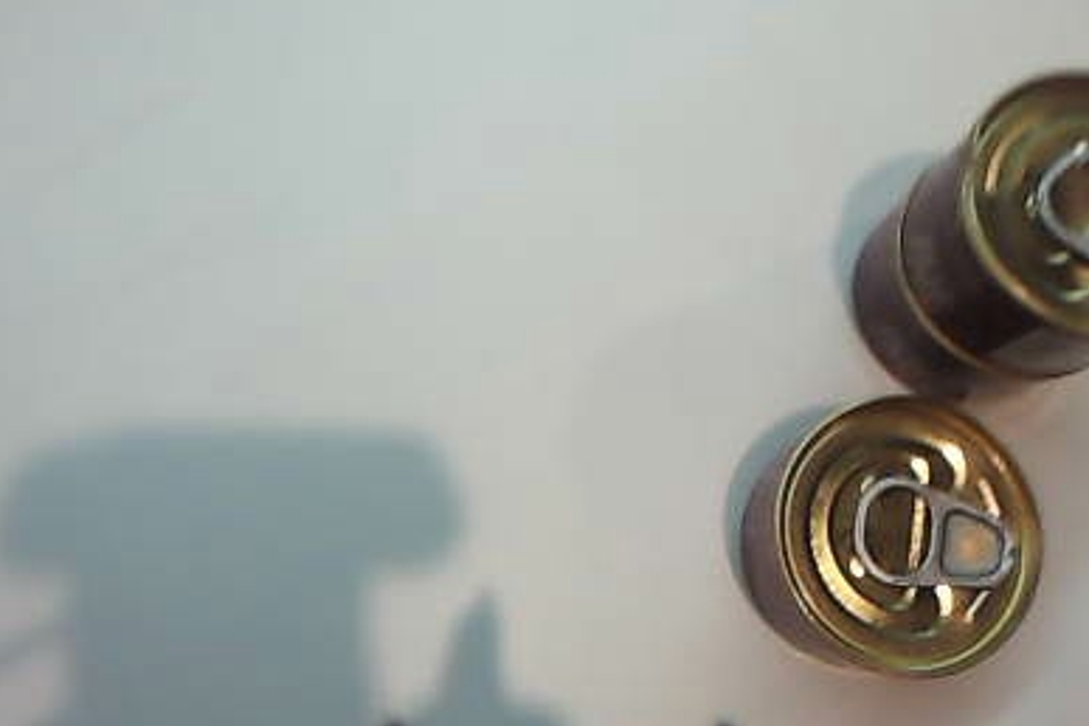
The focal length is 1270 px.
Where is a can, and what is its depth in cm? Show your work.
Location: (890, 552)
Endpoints: (890, 398), (890, 673)
Apparent size = 673 - 398 = 275 px
True size ≈ 5.4 cm
Depth = focal length * true size / apparent size = 1270 * 5.4 / 275 = 24.9 cm
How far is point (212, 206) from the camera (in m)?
0.285
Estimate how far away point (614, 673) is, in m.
0.268
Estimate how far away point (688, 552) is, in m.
0.279
